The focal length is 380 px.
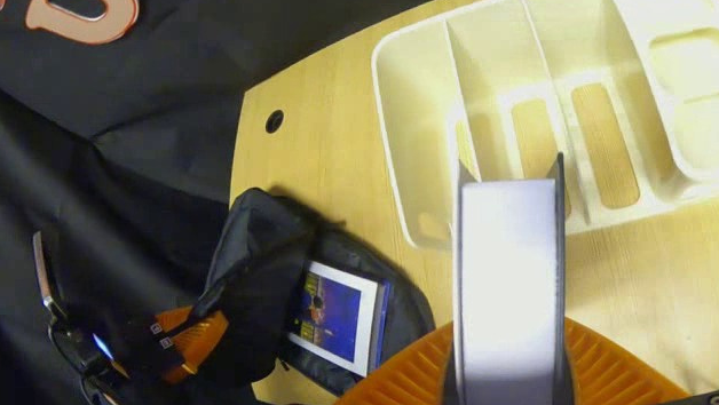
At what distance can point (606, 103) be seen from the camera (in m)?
0.36

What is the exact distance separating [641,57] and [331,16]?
53.8 centimetres

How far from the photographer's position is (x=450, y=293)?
0.45 metres

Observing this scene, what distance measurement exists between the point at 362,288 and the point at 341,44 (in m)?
0.53

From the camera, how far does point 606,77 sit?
36.1cm

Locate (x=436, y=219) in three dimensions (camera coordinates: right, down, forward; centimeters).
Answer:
(8.8, 2.2, 41.9)

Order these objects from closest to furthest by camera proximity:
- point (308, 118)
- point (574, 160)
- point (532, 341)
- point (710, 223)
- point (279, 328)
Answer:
1. point (532, 341)
2. point (710, 223)
3. point (574, 160)
4. point (279, 328)
5. point (308, 118)

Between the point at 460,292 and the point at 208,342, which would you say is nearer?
the point at 460,292

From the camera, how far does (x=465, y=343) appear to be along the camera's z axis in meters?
0.11

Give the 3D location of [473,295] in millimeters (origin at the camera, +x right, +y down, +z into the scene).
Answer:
(36, 36, 116)

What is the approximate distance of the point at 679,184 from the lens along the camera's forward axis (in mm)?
229

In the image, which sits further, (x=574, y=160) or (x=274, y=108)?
(x=274, y=108)

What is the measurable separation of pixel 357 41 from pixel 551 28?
1.412 feet

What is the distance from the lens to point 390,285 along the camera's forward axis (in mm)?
478

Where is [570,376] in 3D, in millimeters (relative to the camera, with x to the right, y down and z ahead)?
(56, 62, 86)

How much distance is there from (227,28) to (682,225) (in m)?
0.79

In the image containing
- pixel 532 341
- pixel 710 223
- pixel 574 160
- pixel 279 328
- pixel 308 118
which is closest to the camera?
pixel 532 341

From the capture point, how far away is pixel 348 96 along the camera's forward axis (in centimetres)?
63.4

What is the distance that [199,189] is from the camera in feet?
3.77

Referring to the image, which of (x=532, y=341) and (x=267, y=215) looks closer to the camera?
(x=532, y=341)

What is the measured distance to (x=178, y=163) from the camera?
104.8 cm

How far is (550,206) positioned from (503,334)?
5.2 cm

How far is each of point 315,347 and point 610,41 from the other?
619 mm
